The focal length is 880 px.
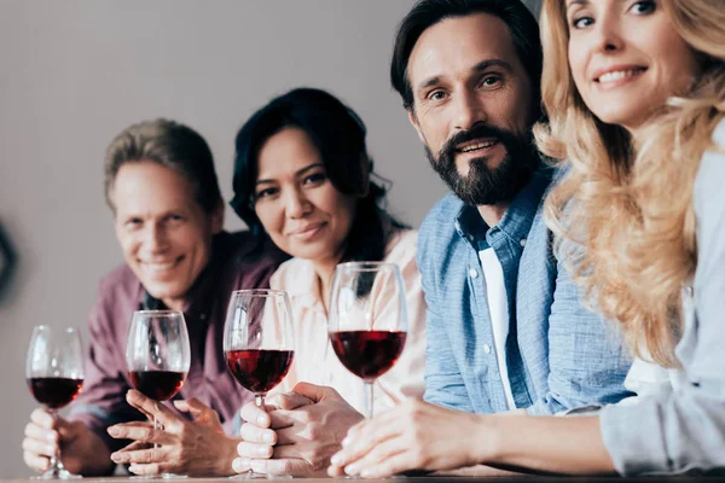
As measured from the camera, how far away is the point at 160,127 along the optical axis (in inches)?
115

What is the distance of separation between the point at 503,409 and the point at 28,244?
1.76m

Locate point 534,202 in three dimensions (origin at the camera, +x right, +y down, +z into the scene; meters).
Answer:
(0.41, -0.09, 2.10)

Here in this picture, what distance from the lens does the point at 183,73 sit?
9.48 ft

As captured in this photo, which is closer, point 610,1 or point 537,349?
point 610,1

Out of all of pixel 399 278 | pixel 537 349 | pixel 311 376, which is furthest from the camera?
pixel 311 376

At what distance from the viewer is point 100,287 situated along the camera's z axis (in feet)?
9.56

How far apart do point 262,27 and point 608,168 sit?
1579 mm

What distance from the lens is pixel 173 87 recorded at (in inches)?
114

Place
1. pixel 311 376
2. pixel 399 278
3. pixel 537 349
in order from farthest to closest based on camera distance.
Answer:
pixel 311 376, pixel 537 349, pixel 399 278

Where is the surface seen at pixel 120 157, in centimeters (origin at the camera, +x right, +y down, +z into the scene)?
(-82, -28, 296)

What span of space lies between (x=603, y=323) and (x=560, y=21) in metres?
0.56

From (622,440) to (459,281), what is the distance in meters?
1.21

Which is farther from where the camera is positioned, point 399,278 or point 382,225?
point 382,225

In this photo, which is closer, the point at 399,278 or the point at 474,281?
the point at 399,278

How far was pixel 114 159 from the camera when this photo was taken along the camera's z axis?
2.96m

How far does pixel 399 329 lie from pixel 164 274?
182cm

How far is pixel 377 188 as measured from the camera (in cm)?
267

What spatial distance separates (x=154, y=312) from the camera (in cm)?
158

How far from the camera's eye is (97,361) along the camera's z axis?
288 centimetres

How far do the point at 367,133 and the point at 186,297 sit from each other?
801mm

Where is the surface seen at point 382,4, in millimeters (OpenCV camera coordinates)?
(61, -730, 2703)

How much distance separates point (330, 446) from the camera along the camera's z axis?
1.44 meters
